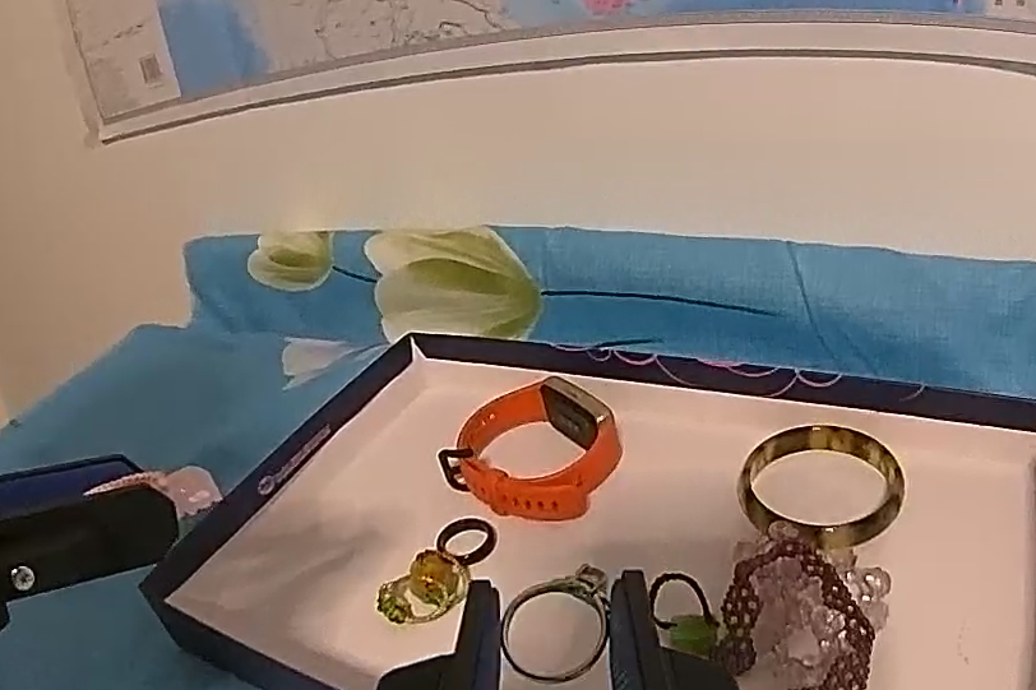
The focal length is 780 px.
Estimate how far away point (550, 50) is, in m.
0.369
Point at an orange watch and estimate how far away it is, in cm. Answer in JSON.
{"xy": [547, 498], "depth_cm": 28.5}
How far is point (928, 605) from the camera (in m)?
0.226
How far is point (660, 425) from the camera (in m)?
0.325
